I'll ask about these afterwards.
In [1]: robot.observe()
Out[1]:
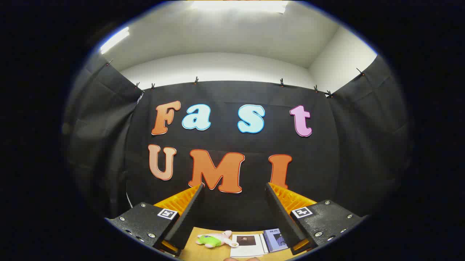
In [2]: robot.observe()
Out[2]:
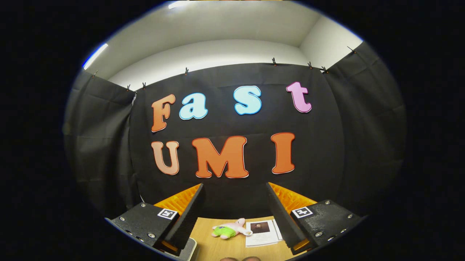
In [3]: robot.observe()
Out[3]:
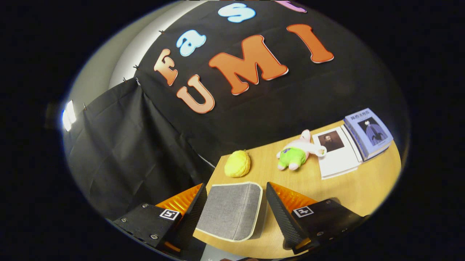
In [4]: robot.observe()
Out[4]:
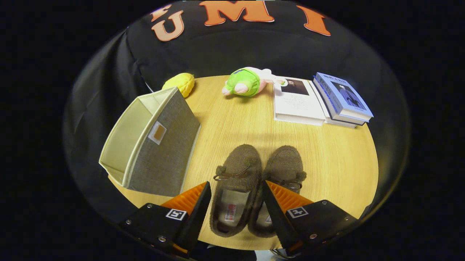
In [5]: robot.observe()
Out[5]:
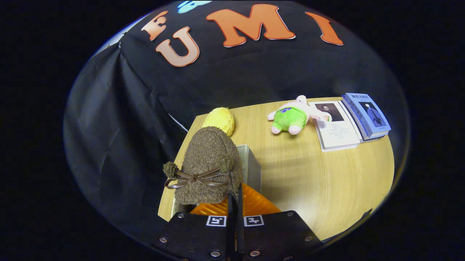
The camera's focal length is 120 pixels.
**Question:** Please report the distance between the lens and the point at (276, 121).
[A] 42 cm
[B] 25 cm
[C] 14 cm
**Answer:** A

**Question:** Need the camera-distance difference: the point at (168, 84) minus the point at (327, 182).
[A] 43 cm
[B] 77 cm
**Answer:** A

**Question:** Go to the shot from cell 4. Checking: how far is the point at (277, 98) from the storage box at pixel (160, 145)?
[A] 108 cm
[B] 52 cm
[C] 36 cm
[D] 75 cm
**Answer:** C

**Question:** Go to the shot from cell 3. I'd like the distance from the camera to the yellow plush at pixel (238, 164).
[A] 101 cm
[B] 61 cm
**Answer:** B

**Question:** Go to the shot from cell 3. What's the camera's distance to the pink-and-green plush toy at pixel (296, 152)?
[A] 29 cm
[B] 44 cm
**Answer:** B

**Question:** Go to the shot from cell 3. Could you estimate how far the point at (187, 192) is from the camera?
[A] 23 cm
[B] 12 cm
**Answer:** B

